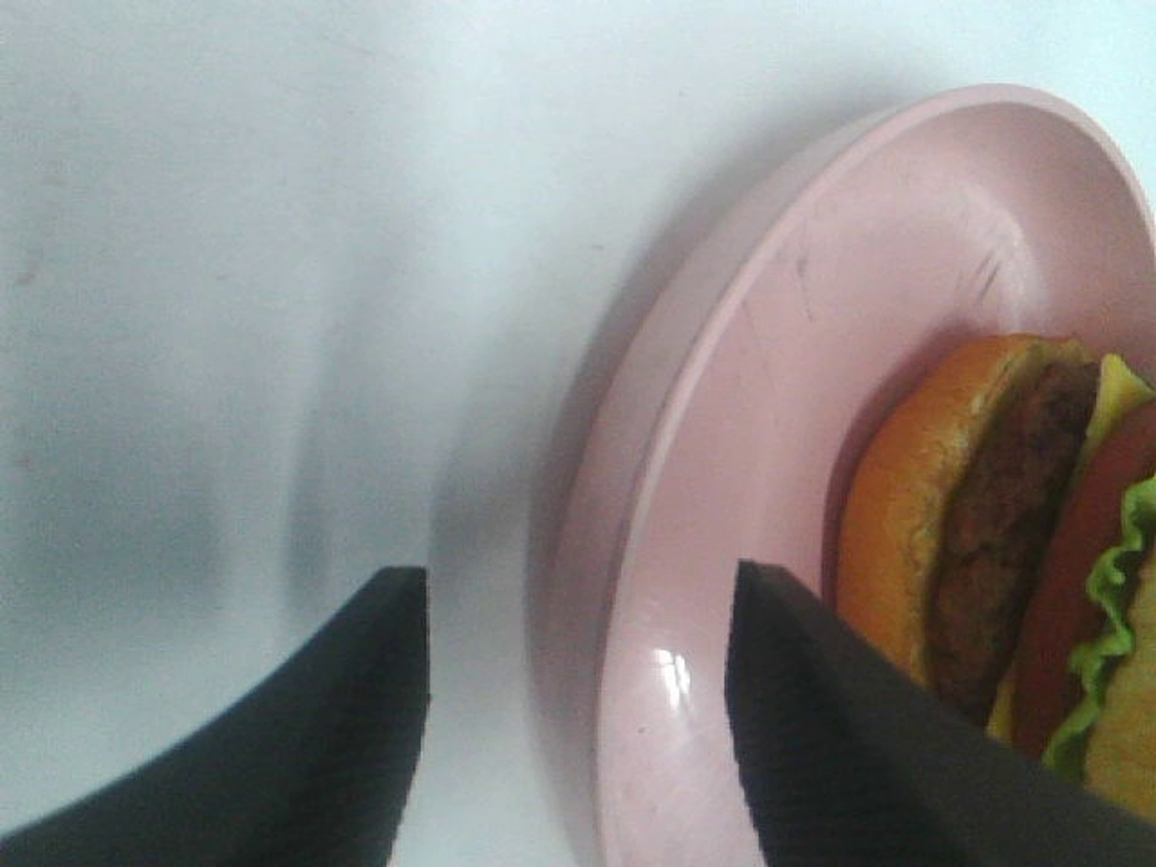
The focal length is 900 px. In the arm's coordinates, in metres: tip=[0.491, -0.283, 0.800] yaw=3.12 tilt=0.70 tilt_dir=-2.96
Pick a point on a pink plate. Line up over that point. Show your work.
Pink plate: pixel (759, 414)
Going straight down, the gripper lands at: (440, 552)
Error right in the image ≈ 0.077 m
Error up in the image ≈ 0.012 m
Image right, in the arm's axes = (cos(yaw), sin(yaw)) = (cos(3.12), sin(3.12)) = (-1.000, 0.022)
Image up, in the arm's axes = (-sin(yaw), cos(yaw)) = (-0.022, -1.000)
Move = error right * image right + error up * image up = 0.077 * (-1.000, 0.022) + 0.012 * (-0.022, -1.000) = (-0.077, -0.010) m
Goal = tip + move = (0.491, -0.283) + (-0.077, -0.010) = (0.414, -0.293) m
Distance to move = sqrt((-0.077)^2 + (-0.010)^2) = 0.078 m
Lined up before the move (within 0.02 m)? 0.078 >= 0.02, so no
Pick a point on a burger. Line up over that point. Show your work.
Burger: pixel (1012, 540)
Going straight down, the gripper lands at: (440, 552)
Error right in the image ≈ 0.100 m
Error up in the image ≈ -0.008 m
Image right, in the arm's axes = (cos(yaw), sin(yaw)) = (cos(3.12), sin(3.12)) = (-1.000, 0.022)
Image up, in the arm's axes = (-sin(yaw), cos(yaw)) = (-0.022, -1.000)
Move = error right * image right + error up * image up = 0.100 * (-1.000, 0.022) + (-0.008) * (-0.022, -1.000) = (-0.100, 0.010) m
Goal = tip + move = (0.491, -0.283) + (-0.100, 0.010) = (0.391, -0.273) m
Distance to move = sqrt((-0.100)^2 + 0.010^2) = 0.100 m
Lined up before the move (within 0.02 m)? 0.100 >= 0.02, so no
